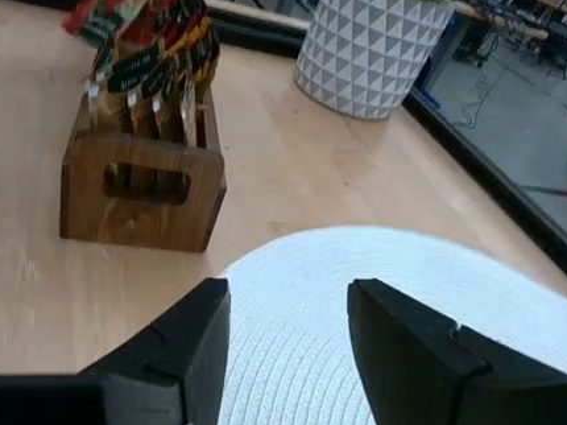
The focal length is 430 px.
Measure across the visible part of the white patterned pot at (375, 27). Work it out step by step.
Physical size: about 11.9 cm
Opposite edges: (312, 24), (421, 67)
Apparent size = sqrt((421 - 312)^2 + (67 - 24)^2) = 117 px
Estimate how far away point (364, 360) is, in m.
0.091
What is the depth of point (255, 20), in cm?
54.6
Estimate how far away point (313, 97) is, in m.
0.456
